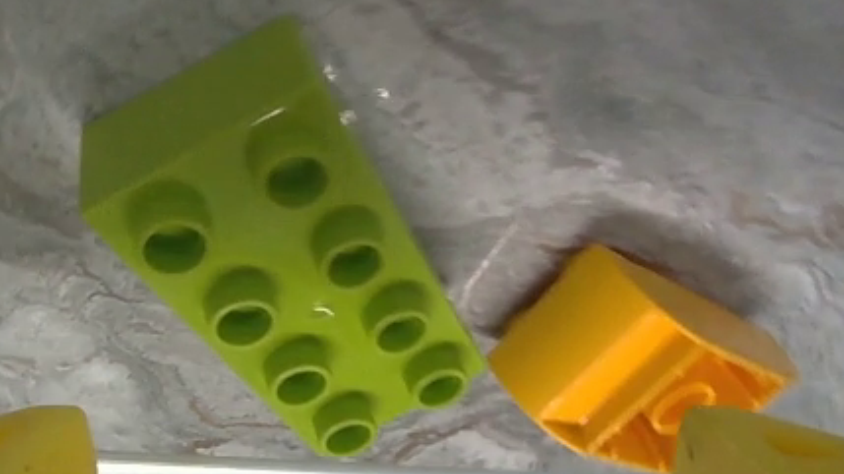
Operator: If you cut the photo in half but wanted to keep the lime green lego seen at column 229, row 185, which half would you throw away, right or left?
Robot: Right
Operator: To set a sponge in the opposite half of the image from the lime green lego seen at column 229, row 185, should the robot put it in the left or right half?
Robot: Right
